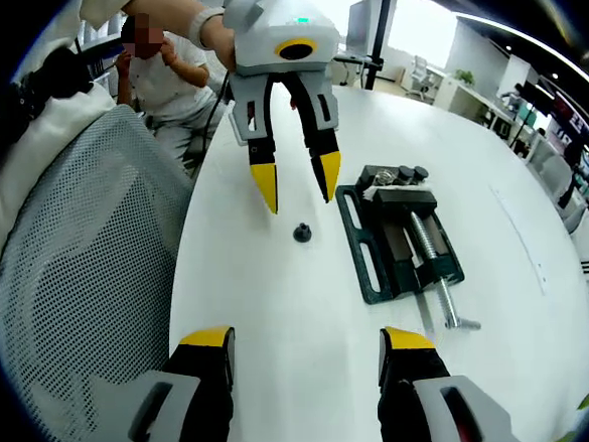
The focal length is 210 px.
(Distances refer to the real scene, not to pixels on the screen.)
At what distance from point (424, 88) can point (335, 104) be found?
4.647 metres

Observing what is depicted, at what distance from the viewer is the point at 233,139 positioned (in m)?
0.338

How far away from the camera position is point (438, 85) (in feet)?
9.286

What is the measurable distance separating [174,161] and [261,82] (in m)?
0.169

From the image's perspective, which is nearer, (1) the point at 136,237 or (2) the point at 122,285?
(2) the point at 122,285

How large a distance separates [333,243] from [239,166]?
172 millimetres

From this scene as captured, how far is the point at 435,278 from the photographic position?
154mm

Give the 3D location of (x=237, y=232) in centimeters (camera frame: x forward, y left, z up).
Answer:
(22.4, 6.2, -1.2)

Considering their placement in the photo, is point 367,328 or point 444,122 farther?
point 444,122

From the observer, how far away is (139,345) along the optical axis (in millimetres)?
144

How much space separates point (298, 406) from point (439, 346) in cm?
14.7

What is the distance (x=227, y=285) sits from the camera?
18.7 centimetres

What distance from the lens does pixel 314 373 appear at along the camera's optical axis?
0.466 ft

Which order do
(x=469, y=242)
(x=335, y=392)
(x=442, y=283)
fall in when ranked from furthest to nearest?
(x=469, y=242) > (x=442, y=283) > (x=335, y=392)

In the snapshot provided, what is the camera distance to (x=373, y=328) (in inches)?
6.52

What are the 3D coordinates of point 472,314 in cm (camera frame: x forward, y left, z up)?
(16.5, -20.7, -10.7)

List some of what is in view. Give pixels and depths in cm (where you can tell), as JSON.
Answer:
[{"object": "grey mesh chair", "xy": [69, 226]}, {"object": "small dark rubber stopper", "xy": [303, 233], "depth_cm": 21.3}, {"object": "dark green vise", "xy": [403, 235], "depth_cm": 20.0}]

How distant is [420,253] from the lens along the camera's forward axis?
185 mm
